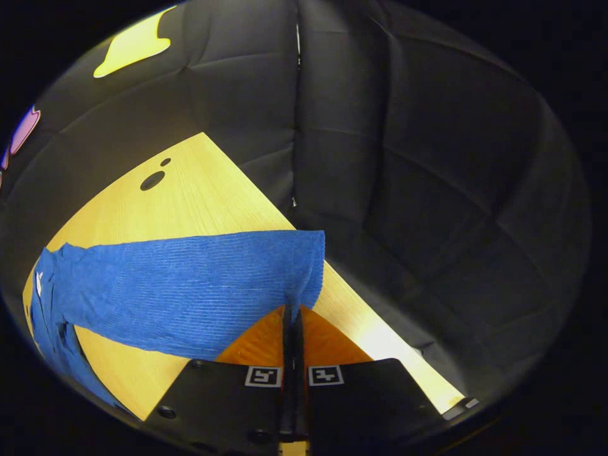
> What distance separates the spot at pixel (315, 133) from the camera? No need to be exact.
534 millimetres
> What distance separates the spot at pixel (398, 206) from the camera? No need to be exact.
500 millimetres
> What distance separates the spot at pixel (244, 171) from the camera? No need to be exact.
578 millimetres
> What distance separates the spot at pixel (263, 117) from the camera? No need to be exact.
487 millimetres
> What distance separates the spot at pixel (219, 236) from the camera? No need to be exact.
195 millimetres
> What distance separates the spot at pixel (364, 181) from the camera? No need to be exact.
550 millimetres
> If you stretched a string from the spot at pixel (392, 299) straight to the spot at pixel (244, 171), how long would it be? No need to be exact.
687 millimetres
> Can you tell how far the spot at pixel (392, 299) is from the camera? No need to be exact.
624 millimetres
